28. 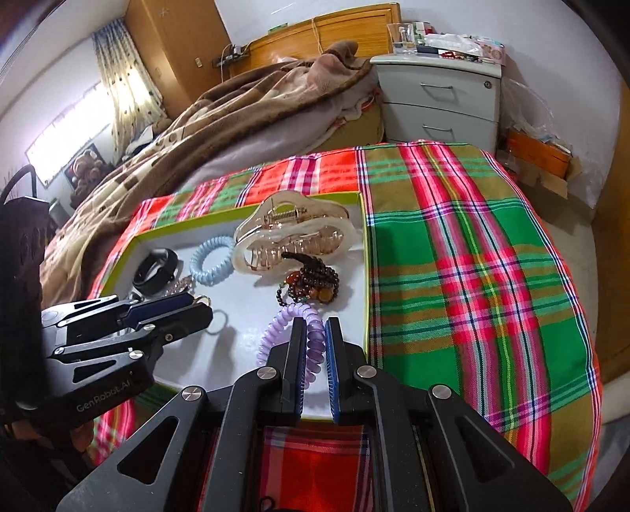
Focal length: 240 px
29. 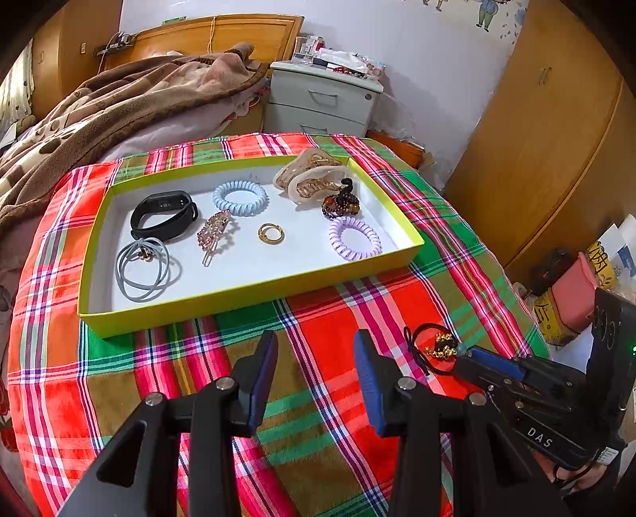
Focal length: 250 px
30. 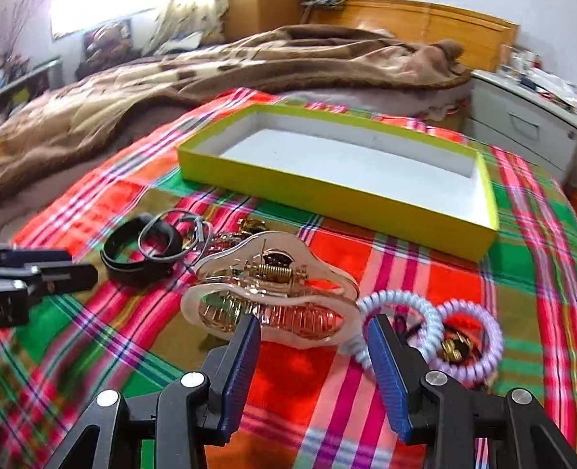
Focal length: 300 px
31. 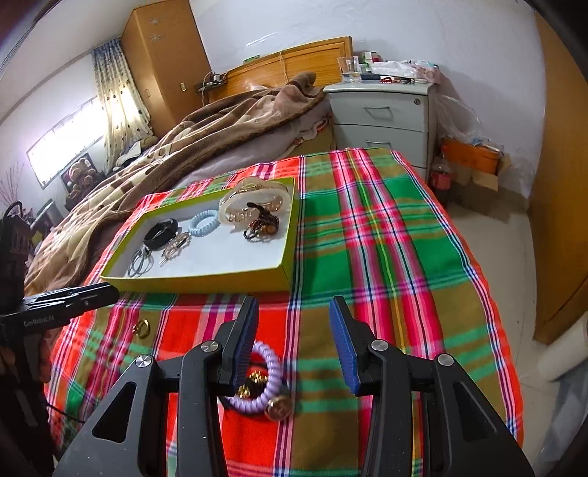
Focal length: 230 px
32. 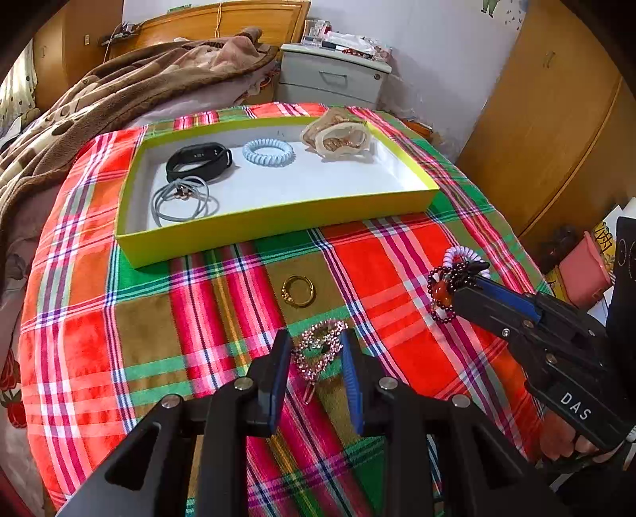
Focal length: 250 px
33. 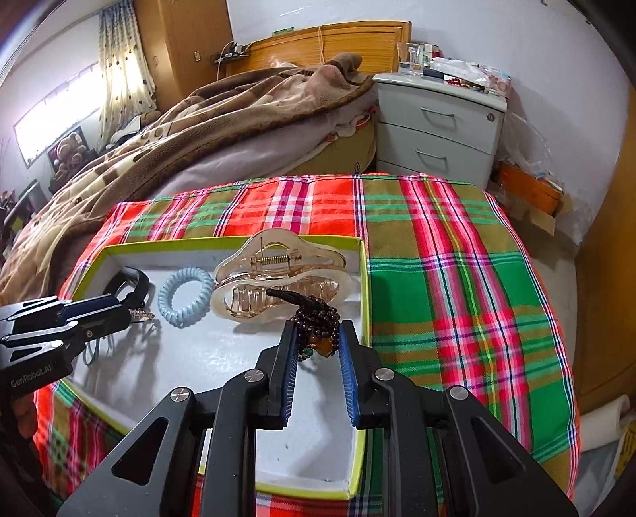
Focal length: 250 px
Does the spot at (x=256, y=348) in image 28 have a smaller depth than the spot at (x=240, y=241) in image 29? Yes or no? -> yes
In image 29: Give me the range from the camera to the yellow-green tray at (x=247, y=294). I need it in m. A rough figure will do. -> 0.15 m
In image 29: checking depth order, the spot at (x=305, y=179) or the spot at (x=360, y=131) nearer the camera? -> the spot at (x=305, y=179)
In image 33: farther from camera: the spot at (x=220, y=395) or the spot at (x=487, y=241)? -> the spot at (x=487, y=241)
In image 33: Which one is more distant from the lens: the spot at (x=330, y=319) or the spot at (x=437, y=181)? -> the spot at (x=437, y=181)
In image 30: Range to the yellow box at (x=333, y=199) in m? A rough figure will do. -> 0.21 m
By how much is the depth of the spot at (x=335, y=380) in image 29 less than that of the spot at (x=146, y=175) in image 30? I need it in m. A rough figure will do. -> 0.13 m
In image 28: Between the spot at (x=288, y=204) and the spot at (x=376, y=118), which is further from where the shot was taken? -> the spot at (x=376, y=118)
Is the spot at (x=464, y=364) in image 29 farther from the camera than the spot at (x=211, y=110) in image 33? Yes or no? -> no
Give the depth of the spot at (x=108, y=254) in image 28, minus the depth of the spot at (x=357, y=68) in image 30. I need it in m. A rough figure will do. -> -0.26 m
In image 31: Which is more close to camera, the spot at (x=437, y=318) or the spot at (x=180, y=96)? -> the spot at (x=437, y=318)
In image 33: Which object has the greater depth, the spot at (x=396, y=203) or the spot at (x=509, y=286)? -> the spot at (x=396, y=203)
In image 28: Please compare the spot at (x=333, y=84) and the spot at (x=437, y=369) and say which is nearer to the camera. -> the spot at (x=437, y=369)
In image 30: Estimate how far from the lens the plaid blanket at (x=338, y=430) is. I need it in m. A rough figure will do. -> 0.11 m
